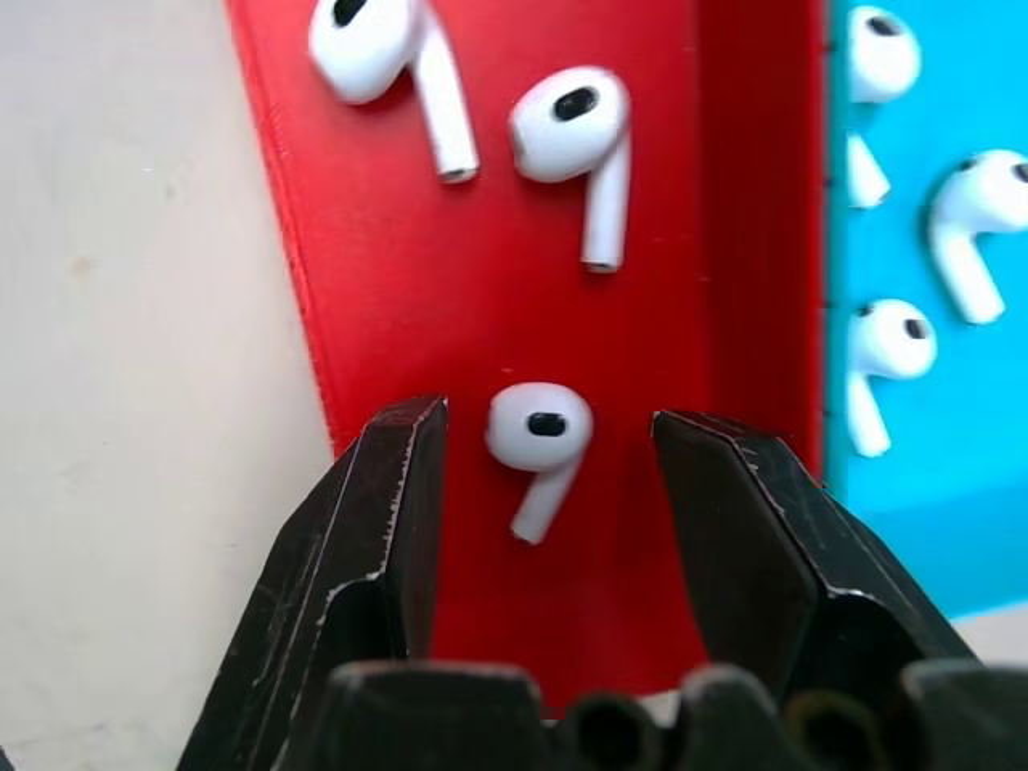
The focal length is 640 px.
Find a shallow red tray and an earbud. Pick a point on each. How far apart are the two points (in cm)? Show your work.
Shallow red tray: at (455, 289), depth ≈ 10.4 cm
Earbud: at (569, 124), depth ≈ 9.0 cm
Offset across the image ≈ 2.8 cm
Depth offset = 10.4 − 9.0 = 1.4 cm
Straight-line distance = √(offset across the image² + depth offset²) = √(2.8² + 1.4²) = 3.1 cm
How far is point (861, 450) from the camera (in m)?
0.12
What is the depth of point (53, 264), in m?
0.10
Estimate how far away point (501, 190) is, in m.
0.10
